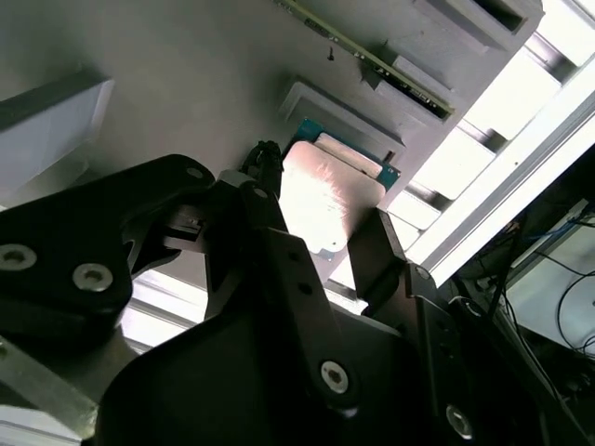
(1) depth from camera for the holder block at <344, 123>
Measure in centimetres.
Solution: 15.7 cm
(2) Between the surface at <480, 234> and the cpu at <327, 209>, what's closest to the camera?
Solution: the cpu at <327, 209>
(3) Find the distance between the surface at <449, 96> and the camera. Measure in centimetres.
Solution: 13.9 cm
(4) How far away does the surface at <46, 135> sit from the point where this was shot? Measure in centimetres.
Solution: 12.9 cm
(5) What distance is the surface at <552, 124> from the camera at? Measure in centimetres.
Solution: 17.5 cm
